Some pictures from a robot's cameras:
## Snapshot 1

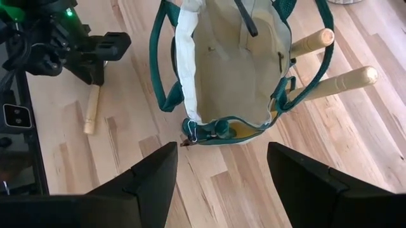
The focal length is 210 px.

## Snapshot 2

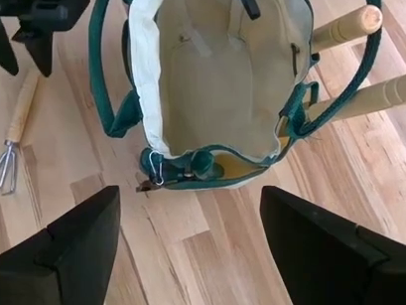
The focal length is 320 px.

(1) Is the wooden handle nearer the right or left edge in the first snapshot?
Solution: right
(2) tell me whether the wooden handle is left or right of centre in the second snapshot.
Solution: right
